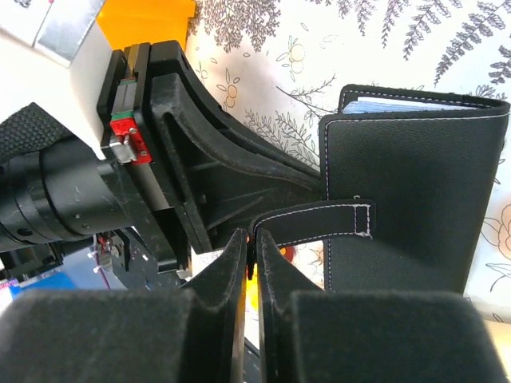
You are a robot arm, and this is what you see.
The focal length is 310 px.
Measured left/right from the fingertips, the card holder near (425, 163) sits 3in to the right.
